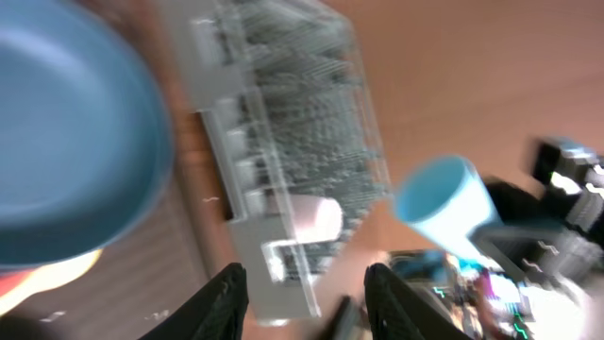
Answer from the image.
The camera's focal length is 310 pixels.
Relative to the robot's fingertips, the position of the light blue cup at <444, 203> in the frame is higher.
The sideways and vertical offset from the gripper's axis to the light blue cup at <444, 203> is 12.1 cm to the right and 7.0 cm down.
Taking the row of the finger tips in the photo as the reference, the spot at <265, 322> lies below it.
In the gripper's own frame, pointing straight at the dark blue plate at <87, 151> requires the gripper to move down.
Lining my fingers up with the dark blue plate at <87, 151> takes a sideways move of 19.7 cm to the left.
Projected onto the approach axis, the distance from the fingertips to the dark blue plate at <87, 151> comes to 18.4 cm.
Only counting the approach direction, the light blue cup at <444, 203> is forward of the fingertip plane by 15.5 cm.
